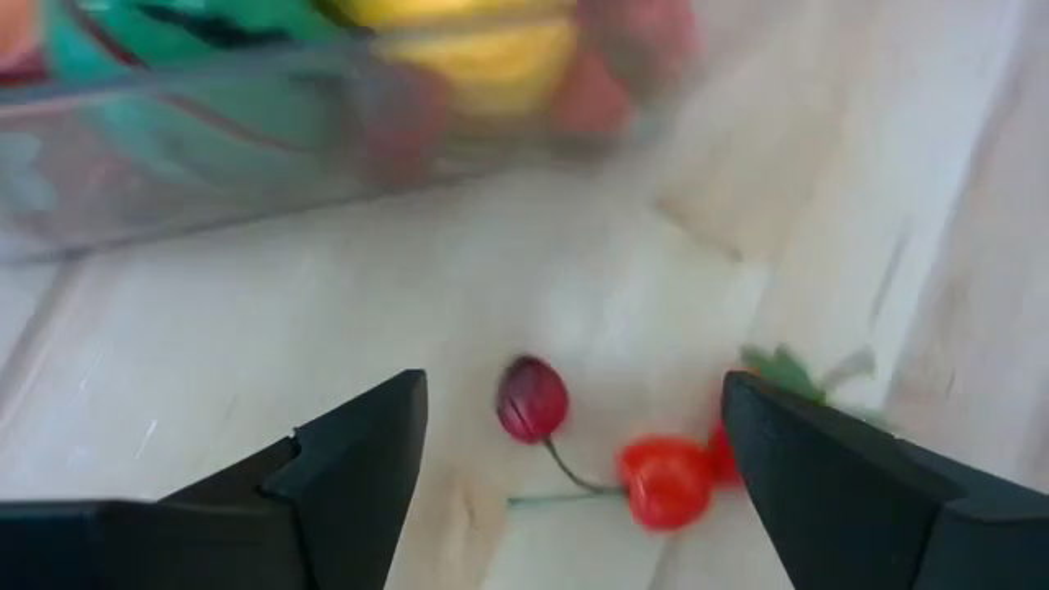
How wide must the gripper open to fit around the red toy tomato at column 664, row 464 in centimeters? Round it. Write numbers in words.
Answer: Two centimetres.
From this vantage point, how far off is the red toy tomato at column 664, row 464 in centimeters? Round it. Write numbers in words.
Answer: Fourteen centimetres.
